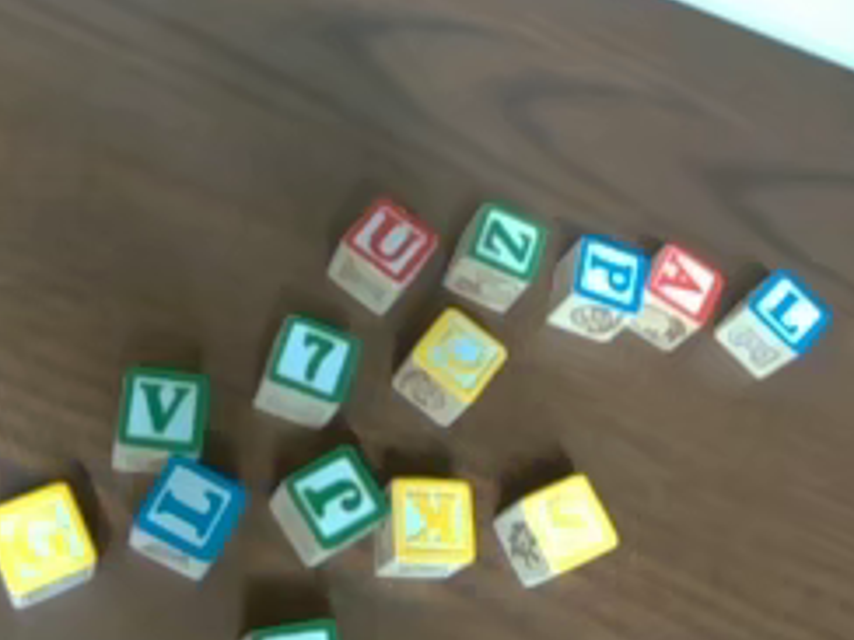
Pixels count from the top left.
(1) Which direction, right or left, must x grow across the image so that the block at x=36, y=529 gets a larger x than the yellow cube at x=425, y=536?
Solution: left
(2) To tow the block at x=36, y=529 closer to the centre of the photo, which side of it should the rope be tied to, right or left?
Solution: right
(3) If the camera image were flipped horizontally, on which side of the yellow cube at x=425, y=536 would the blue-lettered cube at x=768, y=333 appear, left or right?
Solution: left
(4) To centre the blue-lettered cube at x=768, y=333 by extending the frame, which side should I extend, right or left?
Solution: right
